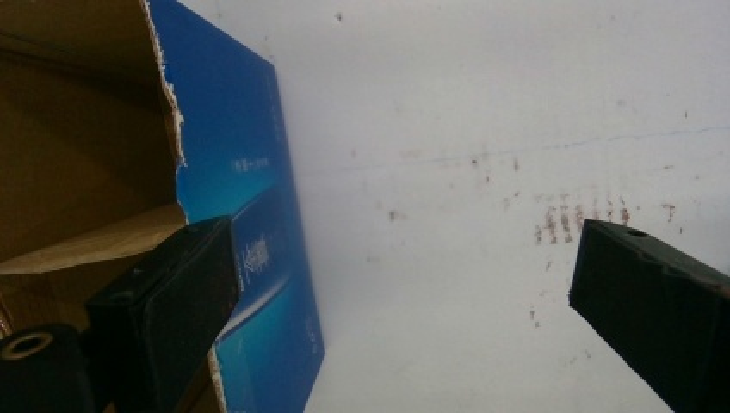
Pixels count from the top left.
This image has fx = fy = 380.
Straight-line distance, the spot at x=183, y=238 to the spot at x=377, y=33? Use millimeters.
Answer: approx 242 mm
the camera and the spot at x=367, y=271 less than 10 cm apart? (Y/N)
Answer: N
